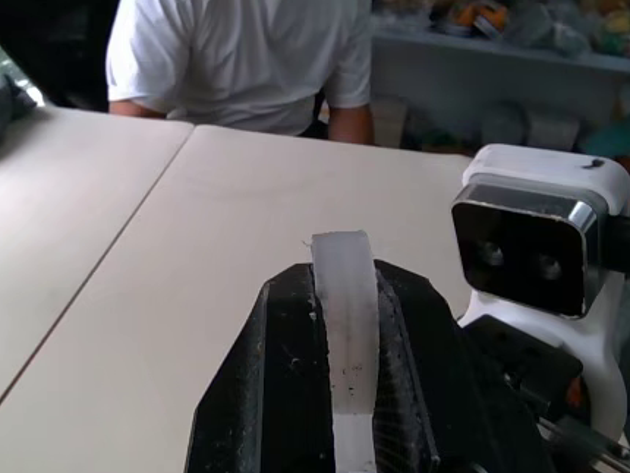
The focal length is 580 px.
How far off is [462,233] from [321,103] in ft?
3.38

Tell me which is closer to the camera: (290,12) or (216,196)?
(216,196)

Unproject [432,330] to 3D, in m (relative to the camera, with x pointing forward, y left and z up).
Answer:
(0.076, -0.015, -0.012)

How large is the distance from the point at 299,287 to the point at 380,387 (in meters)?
0.02

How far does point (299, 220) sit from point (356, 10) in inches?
25.71

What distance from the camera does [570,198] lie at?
0.17 metres

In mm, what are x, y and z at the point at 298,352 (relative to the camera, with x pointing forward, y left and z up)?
(70, 2, -14)

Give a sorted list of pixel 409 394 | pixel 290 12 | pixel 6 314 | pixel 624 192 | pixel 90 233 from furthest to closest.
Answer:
pixel 290 12 → pixel 90 233 → pixel 6 314 → pixel 624 192 → pixel 409 394

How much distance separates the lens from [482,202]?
175 mm

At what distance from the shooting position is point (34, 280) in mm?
427

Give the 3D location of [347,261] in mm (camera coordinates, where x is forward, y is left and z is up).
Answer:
(88, -5, -4)

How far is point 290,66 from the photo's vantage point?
3.412 ft

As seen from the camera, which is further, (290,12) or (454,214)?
(290,12)

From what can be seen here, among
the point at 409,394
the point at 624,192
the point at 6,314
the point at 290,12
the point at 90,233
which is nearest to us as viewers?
the point at 409,394

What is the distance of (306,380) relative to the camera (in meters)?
0.07

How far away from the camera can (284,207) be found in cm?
57.0

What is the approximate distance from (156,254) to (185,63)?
0.54 m

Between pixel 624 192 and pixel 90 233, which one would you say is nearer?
pixel 624 192

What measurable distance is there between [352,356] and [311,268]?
16 millimetres

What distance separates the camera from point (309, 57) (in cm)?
105.4

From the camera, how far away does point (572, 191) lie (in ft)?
0.55

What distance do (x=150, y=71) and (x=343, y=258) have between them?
887 millimetres

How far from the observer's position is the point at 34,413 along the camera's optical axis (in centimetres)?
32.6
